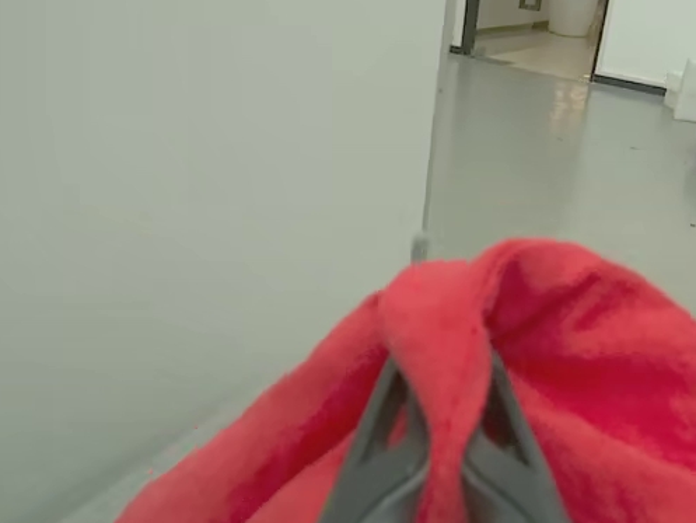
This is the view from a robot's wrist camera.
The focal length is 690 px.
Work out which of the spot at pixel (58, 424) and the spot at pixel (563, 152) is closer to the camera. Format: JSON

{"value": "spot at pixel (58, 424)"}

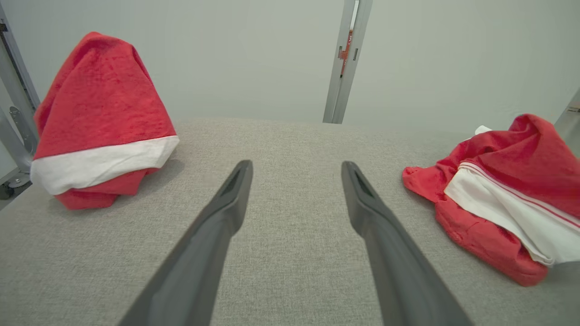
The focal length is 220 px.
Work out which of the garment seen at (498, 190) and the spot at pixel (393, 304) is closer to the camera. Format: JSON

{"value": "spot at pixel (393, 304)"}

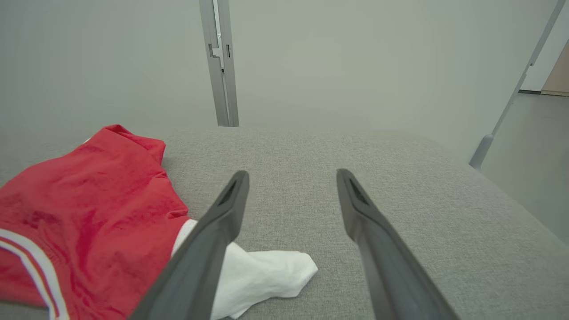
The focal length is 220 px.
Work out which of the garment seen at (88, 199) and the spot at pixel (450, 46) is closer to the camera. Format: JSON

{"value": "garment seen at (88, 199)"}

